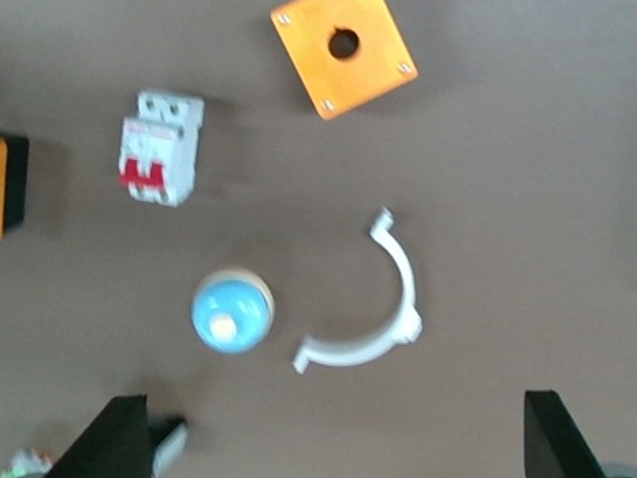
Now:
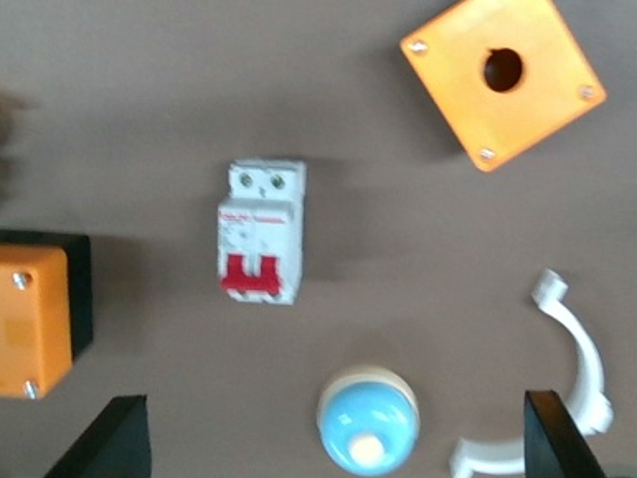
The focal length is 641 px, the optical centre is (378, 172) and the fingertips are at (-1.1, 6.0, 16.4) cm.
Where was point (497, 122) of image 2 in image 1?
[336, 83]
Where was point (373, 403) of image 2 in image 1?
[238, 296]
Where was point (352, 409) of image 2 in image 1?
[220, 299]
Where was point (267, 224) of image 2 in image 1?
[158, 138]
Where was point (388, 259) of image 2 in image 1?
[258, 183]
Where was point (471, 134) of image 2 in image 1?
[316, 89]
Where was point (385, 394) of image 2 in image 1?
[247, 291]
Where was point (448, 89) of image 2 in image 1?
[302, 54]
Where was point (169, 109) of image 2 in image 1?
[101, 43]
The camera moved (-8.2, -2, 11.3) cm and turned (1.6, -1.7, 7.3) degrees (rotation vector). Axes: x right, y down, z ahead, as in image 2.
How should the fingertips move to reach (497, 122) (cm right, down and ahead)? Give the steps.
In image 1: (336, 83)
Lens distortion: small
Without the rotation = (336, 83) rotated by (-1.6, 1.7, -7.3) degrees = (345, 106)
Shift in x = 345 - 497 = -152 px
Pixels from centre = 345 - 378 = -33 px
Depth = (focal length × move right - pixels from centre × move ahead) / shift = (641 × (-8.2) - (-33) × 11.3) / (-152) = (-5256.2 - (-372.9)) / (-152) = -4883.3 / (-152) = 32.1 cm
Right of the camera = (x - centre x) × depth / focal length = (497 - 378) × 32.1 / 641 = 6.0 cm
Down from the camera = (y - centre y) × depth / focal length = (122 - 172) × 32.1 / 641 = -2.5 cm
From the fingertips = (right, down, depth) - fingertips = (6.0, -2.5, 32.1) - (-1.1, 6.0, 16.4) = (7.1, -8.5, 15.7) cm
If I closed now, would that point be between the fingertips? no
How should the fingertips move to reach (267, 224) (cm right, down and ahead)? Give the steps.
In image 1: (158, 138)
Lens distortion: small
Without the rotation = (158, 138) rotated by (-1.6, 1.7, -7.3) degrees = (178, 183)
Shift in x = 178 - 267 = -89 px
Pixels from centre = 178 - 378 = -200 px
Depth = (focal length × move right - pixels from centre × move ahead) / shift = (641 × (-8.2) - (-200) × 11.3) / (-89) = (-5256.2 - (-2260)) / (-89) = -2996.2 / (-89) = 33.7 cm
Right of the camera = (x - centre x) × depth / focal length = (267 - 378) × 33.7 / 641 = -5.8 cm
Down from the camera = (y - centre y) × depth / focal length = (224 - 172) × 33.7 / 641 = 2.7 cm
From the fingertips = (right, down, depth) - fingertips = (-5.8, 2.7, 33.7) - (-1.1, 6.0, 16.4) = (-4.7, -3.3, 17.3) cm
If I closed now, would that point be between the fingertips? no
